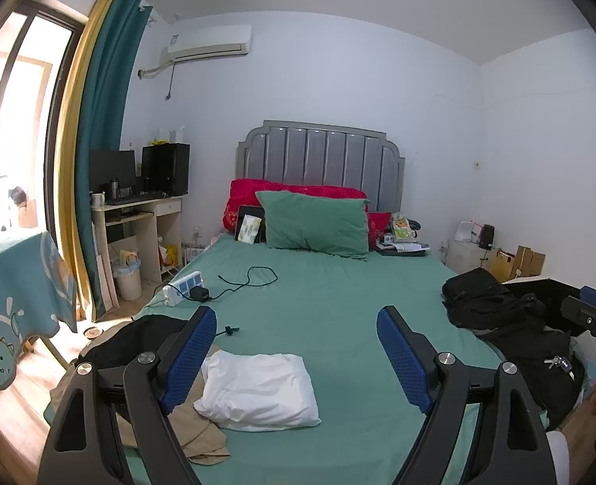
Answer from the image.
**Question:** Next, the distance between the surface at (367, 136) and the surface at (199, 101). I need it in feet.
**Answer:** 5.0

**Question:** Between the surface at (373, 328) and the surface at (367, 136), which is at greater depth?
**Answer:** surface at (367, 136)

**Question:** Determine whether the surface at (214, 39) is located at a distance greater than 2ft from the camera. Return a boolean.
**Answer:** true

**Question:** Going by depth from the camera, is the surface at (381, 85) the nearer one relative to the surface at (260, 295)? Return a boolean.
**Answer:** false

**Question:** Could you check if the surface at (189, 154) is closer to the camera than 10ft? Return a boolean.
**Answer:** true

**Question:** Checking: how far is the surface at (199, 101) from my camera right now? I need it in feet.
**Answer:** 5.9

